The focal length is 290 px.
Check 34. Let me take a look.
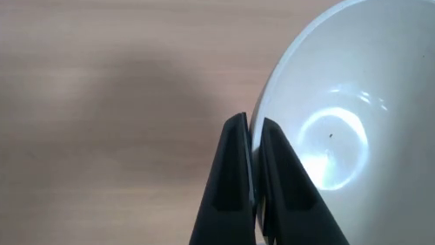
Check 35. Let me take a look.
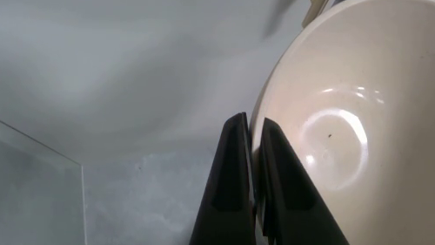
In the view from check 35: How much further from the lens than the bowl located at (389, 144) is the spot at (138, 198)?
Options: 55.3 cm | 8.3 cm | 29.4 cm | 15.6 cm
55.3 cm

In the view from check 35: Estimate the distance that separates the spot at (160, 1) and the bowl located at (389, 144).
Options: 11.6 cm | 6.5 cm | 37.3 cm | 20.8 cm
20.8 cm

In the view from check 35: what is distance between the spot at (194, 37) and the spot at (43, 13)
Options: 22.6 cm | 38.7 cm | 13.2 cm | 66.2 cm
13.2 cm

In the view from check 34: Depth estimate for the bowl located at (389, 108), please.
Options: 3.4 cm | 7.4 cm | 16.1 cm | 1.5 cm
16.1 cm

